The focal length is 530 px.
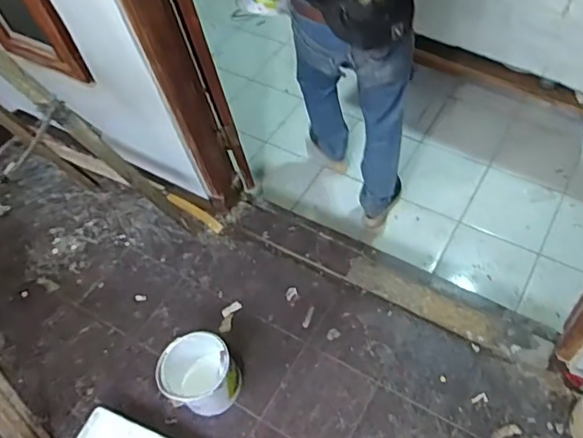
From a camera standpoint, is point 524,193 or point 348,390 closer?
point 348,390

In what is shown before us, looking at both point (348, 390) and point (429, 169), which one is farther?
point (429, 169)

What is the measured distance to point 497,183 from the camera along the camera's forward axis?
206.1 cm

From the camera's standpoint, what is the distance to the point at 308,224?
6.352 feet

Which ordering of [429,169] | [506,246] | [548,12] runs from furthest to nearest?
[429,169] > [506,246] > [548,12]

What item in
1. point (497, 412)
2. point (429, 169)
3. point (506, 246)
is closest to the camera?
point (497, 412)

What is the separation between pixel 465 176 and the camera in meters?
2.101

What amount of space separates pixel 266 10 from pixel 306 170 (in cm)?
74.5

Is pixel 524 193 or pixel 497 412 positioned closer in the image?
pixel 497 412

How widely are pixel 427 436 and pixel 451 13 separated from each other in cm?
148.1

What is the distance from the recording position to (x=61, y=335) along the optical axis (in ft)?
6.113

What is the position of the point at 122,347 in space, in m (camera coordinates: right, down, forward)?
(-0.526, 0.402, 1.797)

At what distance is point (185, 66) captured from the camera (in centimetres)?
155.0

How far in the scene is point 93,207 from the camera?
2.173 meters

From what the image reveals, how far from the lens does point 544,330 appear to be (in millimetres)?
1560

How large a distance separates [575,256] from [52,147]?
182.4 cm

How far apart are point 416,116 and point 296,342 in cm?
118.1

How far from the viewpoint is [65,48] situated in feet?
5.399

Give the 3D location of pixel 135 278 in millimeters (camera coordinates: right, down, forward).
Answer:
(-526, 201, 1933)

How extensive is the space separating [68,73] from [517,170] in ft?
5.487

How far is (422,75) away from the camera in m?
2.393

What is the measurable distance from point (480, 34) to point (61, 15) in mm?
1420

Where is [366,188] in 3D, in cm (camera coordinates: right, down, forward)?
(28.8, -11.5, 197.2)
